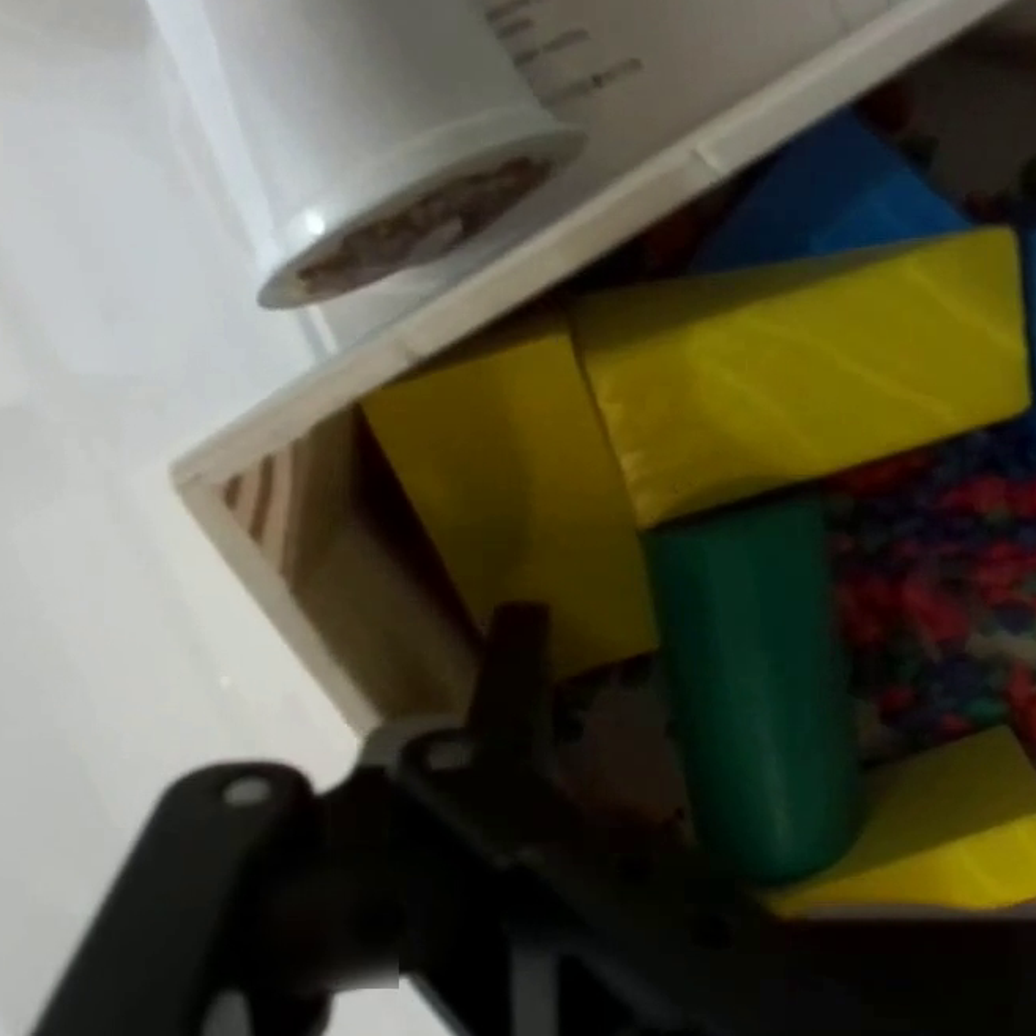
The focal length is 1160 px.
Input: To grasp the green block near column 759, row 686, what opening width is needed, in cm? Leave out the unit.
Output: 2.8
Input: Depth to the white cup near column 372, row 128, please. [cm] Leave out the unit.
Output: 14.0
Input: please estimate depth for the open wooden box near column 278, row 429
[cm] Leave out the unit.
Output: 13.4
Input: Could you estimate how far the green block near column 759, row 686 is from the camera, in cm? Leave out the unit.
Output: 17.6
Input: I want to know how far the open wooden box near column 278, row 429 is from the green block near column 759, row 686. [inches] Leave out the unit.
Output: 3.2
